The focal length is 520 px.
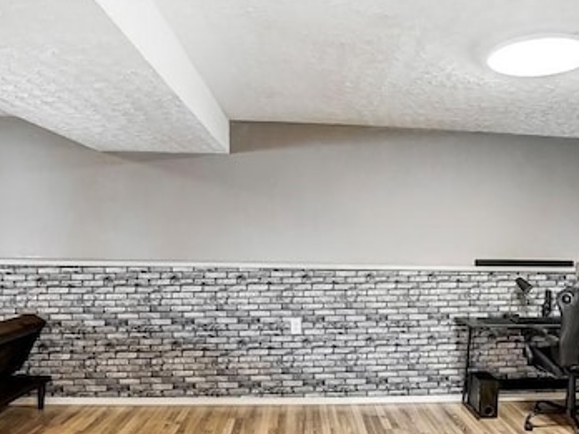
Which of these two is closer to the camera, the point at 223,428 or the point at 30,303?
the point at 223,428

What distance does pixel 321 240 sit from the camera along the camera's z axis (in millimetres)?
4530

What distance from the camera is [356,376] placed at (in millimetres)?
4404

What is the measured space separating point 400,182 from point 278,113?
120 cm

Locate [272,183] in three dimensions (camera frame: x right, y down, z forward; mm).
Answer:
(-127, -274, 4577)

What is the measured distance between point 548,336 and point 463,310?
0.75 metres

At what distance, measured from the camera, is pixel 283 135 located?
459cm

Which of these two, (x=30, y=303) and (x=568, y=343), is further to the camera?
(x=30, y=303)

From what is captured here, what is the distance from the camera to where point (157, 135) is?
389 cm

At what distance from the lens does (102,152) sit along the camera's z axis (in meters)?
4.66

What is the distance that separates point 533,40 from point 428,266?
2485mm

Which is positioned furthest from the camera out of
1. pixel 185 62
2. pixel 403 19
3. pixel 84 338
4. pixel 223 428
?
pixel 84 338

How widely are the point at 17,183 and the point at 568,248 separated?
4.82 metres

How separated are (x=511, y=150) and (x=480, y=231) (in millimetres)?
793

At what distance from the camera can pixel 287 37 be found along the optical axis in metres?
2.62

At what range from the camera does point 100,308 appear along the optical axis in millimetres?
4572

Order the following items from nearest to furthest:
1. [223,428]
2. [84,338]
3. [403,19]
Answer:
[403,19] → [223,428] → [84,338]

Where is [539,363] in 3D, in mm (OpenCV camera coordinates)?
(1890, 1103, 3604)

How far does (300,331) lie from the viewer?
176 inches

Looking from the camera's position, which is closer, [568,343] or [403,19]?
[403,19]

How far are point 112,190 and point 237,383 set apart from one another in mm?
1948

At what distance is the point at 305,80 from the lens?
331 centimetres

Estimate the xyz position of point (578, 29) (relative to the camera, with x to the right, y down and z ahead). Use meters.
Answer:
(1.31, -0.85, 2.26)
